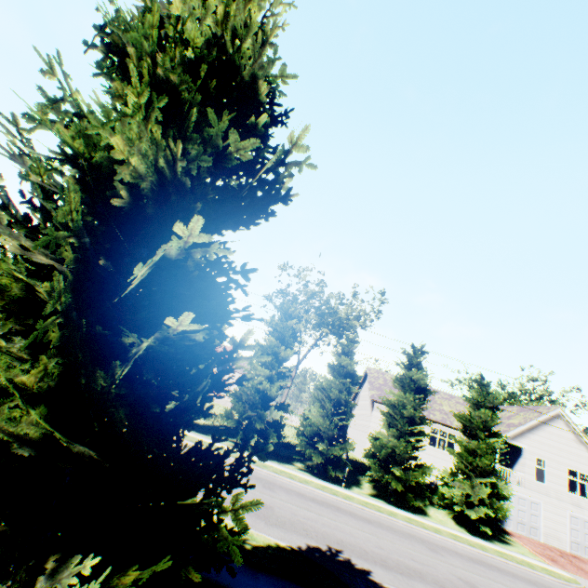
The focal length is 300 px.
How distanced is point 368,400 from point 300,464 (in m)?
14.4

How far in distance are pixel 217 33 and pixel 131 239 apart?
314 centimetres

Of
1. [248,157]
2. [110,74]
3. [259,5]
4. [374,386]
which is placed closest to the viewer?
[248,157]

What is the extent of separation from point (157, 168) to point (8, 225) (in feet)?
7.28

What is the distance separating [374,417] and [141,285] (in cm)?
3256

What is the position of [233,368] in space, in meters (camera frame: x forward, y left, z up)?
(3.78, 0.77, -0.96)

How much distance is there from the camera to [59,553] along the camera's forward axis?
8.85ft

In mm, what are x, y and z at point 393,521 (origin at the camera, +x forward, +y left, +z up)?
(16295, -5431, -12486)

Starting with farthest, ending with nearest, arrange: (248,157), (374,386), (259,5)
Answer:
(374,386) > (259,5) > (248,157)

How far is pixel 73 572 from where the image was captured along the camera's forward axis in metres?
2.50

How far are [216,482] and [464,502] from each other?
24.1m

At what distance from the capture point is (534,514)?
2511 centimetres

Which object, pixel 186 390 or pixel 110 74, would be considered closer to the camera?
pixel 186 390

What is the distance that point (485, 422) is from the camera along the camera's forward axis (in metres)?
22.6

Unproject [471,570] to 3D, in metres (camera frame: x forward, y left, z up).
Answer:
(12.56, -7.49, -11.71)

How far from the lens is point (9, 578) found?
7.68ft

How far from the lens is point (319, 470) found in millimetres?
23543

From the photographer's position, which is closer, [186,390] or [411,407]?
[186,390]

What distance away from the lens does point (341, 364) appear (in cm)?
2337

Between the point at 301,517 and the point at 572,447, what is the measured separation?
29770mm

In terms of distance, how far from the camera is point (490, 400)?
23096 mm

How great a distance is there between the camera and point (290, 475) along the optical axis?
1799 centimetres
